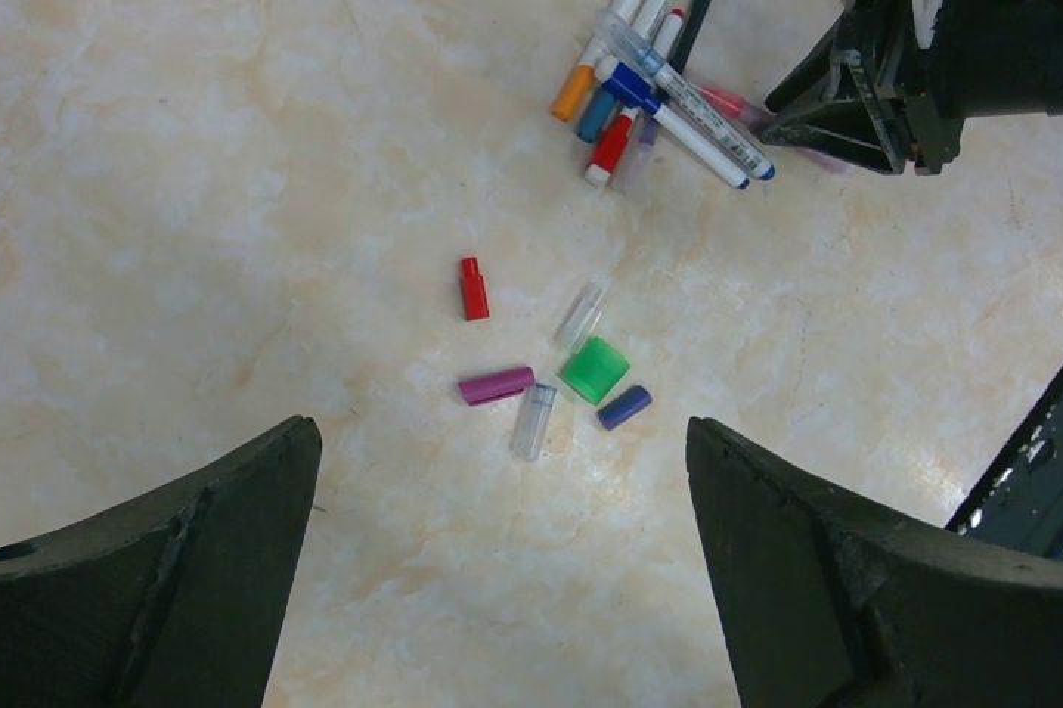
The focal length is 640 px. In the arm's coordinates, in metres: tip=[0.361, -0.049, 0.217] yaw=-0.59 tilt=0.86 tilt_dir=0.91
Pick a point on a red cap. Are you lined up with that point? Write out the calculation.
Red cap: pixel (470, 273)
Spot straight below the gripper: (470, 385)
Offset right in the picture ≈ 0.000 m
Offset up in the picture ≈ 0.060 m
Picture right, in the arm's axes = (cos(yaw), sin(yaw)) = (cos(-0.59), sin(-0.59)) = (0.831, -0.556)
Picture up, in the arm's axes = (-sin(yaw), cos(yaw)) = (0.556, 0.831)
Move = offset right × picture right + offset up × picture up = 0.000 × (0.831, -0.556) + 0.060 × (0.556, 0.831) = (0.033, 0.050) m
Target = tip + move = (0.361, -0.049) + (0.033, 0.050) = (0.394, 0.001) m
Distance to move = √(0.033² + 0.050²) = 0.060 m
Lined up (within 0.02 m)? 0.060 ≥ 0.02, so no
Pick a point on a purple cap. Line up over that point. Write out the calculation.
Purple cap: pixel (505, 384)
Spot straight below the gripper: (470, 385)
Offset right in the picture ≈ 0.019 m
Offset up in the picture ≈ 0.001 m
Picture right, in the arm's axes = (cos(yaw), sin(yaw)) = (cos(-0.59), sin(-0.59)) = (0.831, -0.556)
Picture up, in the arm's axes = (-sin(yaw), cos(yaw)) = (0.556, 0.831)
Move = offset right × picture right + offset up × picture up = 0.019 × (0.831, -0.556) + 0.001 × (0.556, 0.831) = (0.016, -0.010) m
Target = tip + move = (0.361, -0.049) + (0.016, -0.010) = (0.377, -0.059) m
Distance to move = √(0.016² + (-0.010)²) = 0.019 m
Already lined up (within 0.02 m)? 0.019 < 0.02, so yes
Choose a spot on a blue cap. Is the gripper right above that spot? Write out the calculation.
Blue cap: pixel (631, 401)
Spot straight below the gripper: (470, 385)
Offset right in the picture ≈ 0.091 m
Offset up in the picture ≈ -0.010 m
Picture right, in the arm's axes = (cos(yaw), sin(yaw)) = (cos(-0.59), sin(-0.59)) = (0.831, -0.556)
Picture up, in the arm's axes = (-sin(yaw), cos(yaw)) = (0.556, 0.831)
Move = offset right × picture right + offset up × picture up = 0.091 × (0.831, -0.556) + (-0.010) × (0.556, 0.831) = (0.070, -0.059) m
Target = tip + move = (0.361, -0.049) + (0.070, -0.059) = (0.431, -0.108) m
Distance to move = √(0.070² + (-0.059)²) = 0.092 m
Lined up (within 0.02 m)? 0.092 ≥ 0.02, so no
